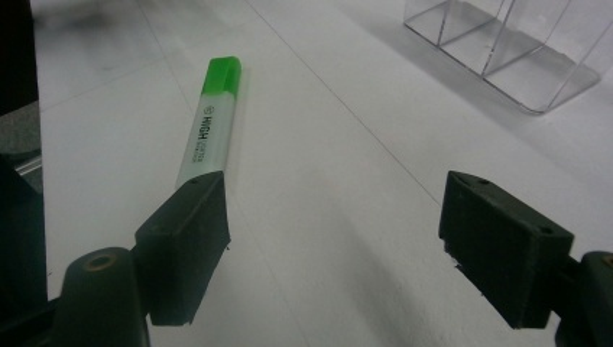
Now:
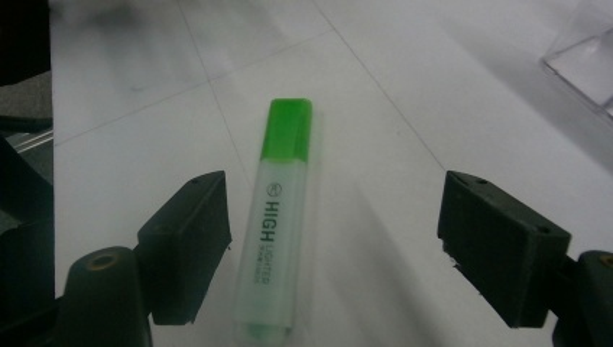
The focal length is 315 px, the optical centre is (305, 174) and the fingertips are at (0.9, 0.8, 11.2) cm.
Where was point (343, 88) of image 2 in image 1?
[265, 52]
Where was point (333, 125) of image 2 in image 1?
[256, 74]
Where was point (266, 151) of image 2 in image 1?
[204, 89]
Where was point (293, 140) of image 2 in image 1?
[224, 79]
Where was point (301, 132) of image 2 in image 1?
[230, 76]
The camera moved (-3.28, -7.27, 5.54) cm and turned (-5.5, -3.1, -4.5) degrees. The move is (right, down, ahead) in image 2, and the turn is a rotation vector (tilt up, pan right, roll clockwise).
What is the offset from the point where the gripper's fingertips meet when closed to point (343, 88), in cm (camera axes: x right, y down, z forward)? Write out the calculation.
In image 1: (265, 52)
Lens distortion: small
With the camera's turn undone = (265, 52) rotated by (5.5, 3.1, 4.5) degrees = (292, 14)
Disparity in y = 14 - 88 = -74 px
Pixels from centre = 14 - 174 = -160 px
Depth = (focal length * move down - pixels from centre * move ahead) / disparity = (315 * (-7.27) - (-160) * 5.54) / (-74) = (-2290.05 - (-886.4)) / (-74) = -1403.65 / (-74) = 19.0 cm
Right of the camera = (x - centre x) * depth / focal length = (343 - 305) * 19.0 / 315 = 2.3 cm
Down from the camera = (y - centre y) * depth / focal length = (88 - 174) * 19.0 / 315 = -5.2 cm
Offset = (right, down, depth) - fingertips = (2.3, -5.2, 19.0) - (0.9, 0.8, 11.2) = (1.4, -6.0, 7.8) cm
Between the fingers? no
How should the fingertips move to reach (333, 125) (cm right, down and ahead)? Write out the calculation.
In image 1: (256, 74)
Lens distortion: small
With the camera's turn undone = (256, 74) rotated by (5.5, 3.1, 4.5) degrees = (281, 37)
Disparity in y = 37 - 125 = -88 px
Pixels from centre = 37 - 174 = -137 px
Depth = (focal length * move down - pixels from centre * move ahead) / disparity = (315 * (-7.27) - (-137) * 5.54) / (-88) = (-2290.05 - (-758.98)) / (-88) = -1531.07 / (-88) = 17.4 cm
Right of the camera = (x - centre x) * depth / focal length = (333 - 305) * 17.4 / 315 = 1.5 cm
Down from the camera = (y - centre y) * depth / focal length = (125 - 174) * 17.4 / 315 = -2.7 cm
Offset = (right, down, depth) - fingertips = (1.5, -2.7, 17.4) - (0.9, 0.8, 11.2) = (0.6, -3.5, 6.2) cm
Between the fingers? no
